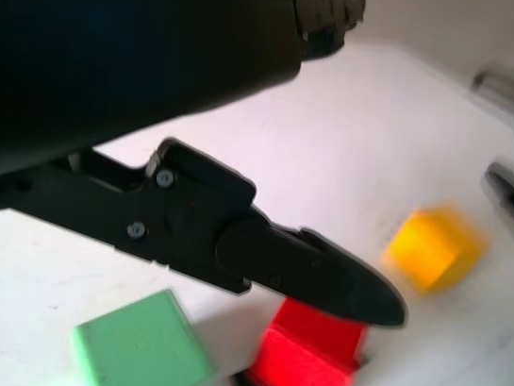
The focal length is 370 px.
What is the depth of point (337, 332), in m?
0.182
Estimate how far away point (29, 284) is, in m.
0.210
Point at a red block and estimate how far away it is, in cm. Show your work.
Position in the image: (307, 351)
Edges: (263, 339), (354, 371)
Span in pixels = √((354 - 263)² + (371 - 339)²) = 96 px
Physical span ≈ 4.6 cm
Distance from the camera = focal length × physical span / span in pixels = 370 × 4.6 / 96 = 17.7 cm
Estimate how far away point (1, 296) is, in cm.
20.2
